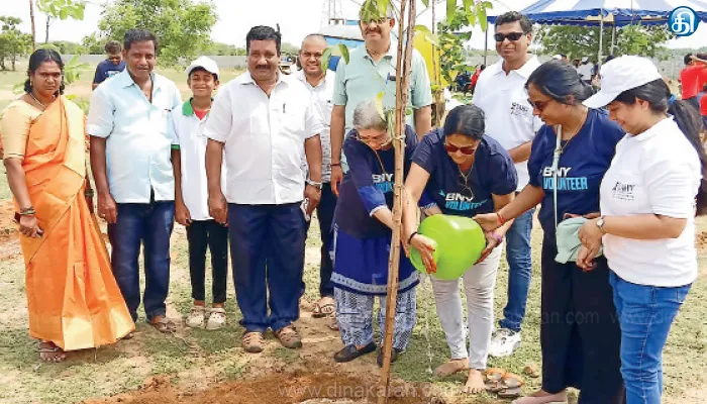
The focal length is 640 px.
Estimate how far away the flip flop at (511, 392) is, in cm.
340.6
